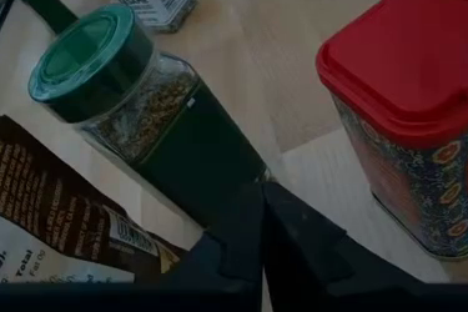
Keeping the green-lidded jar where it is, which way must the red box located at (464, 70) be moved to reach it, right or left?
Left
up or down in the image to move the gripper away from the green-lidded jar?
Down
